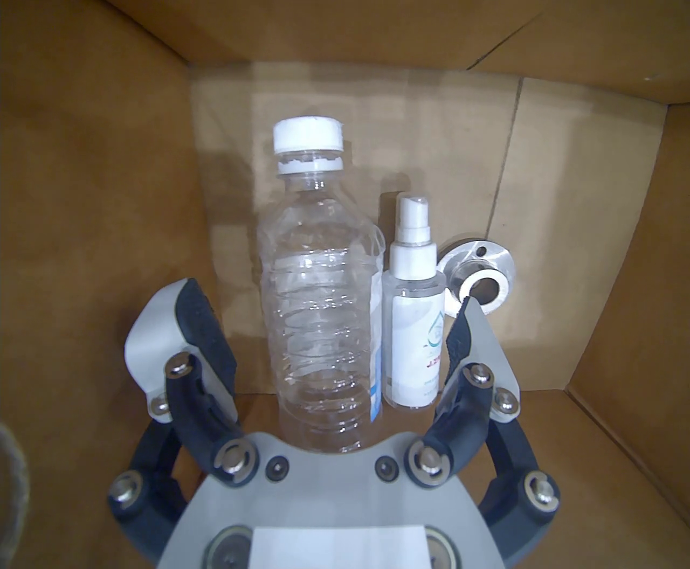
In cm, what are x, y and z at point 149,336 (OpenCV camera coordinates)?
(-6.2, 1.6, 8.3)

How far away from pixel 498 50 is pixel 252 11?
0.107 m

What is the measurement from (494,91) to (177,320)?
19.4 centimetres

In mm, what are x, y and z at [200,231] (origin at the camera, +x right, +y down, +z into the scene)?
(-83, -34, 156)

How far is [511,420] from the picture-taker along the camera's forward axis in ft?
0.252

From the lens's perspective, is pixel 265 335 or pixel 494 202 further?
pixel 265 335

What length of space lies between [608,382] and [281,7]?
0.997ft

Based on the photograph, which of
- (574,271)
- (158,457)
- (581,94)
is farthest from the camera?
(574,271)

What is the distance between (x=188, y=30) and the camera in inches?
3.87

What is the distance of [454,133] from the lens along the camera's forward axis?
0.146 m

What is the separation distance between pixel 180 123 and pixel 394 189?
0.124m

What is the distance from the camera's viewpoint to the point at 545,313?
190mm

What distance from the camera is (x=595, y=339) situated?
0.640ft

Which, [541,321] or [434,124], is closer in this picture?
[434,124]

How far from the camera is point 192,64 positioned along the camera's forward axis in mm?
130

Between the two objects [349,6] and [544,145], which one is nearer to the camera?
[349,6]

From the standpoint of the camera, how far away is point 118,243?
99 millimetres

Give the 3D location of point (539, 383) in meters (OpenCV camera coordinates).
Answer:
(0.180, 0.085, 0.218)

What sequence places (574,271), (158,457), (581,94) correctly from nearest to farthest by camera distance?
(158,457), (581,94), (574,271)

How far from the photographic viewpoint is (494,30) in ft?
0.305

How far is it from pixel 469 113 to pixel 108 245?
0.621ft

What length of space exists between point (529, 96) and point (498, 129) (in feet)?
0.078

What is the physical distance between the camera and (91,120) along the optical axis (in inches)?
3.22
